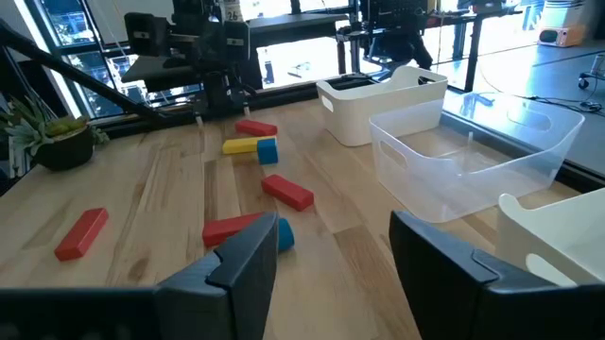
Operator: From the wrist cam's point of view, where is the red bar block located at x=77, y=242 relative to the gripper's aim, horizontally and vertically? I need it in inches. Just the number. Positive means right and down.
Robot: -10.5, 5.4
Operator: Report the distance the yellow block located at x=240, y=145 lies ahead of the fingertips along the gripper's heading. I need it in inches. Just the number.
Robot: 15.8
Operator: How far ahead of the fingertips is the white bin located at x=444, y=174, measured along the gripper's pointing direction? I need it in inches. Just the number.
Robot: 6.7
Operator: Does the yellow block located at x=240, y=145 lie on the left-hand or right-hand side of the gripper?
Robot: left
Operator: How far do I need to slide sideways to line up with the blue block located at x=266, y=144? I need it in inches. Just the number. Count right as positive.
Robot: -2.9
Operator: I need to center on the white bin located at x=444, y=174. Shift left or right?
Robot: right
Operator: How far in the gripper's pointing direction does the red bar block located at x=77, y=242 lie beyond the fingertips? I need it in inches. Just the number.
Robot: 7.5
Operator: how far is the blue block located at x=266, y=144 in front of gripper along the direction its pointing
I need it in inches. Just the number.
Robot: 14.2
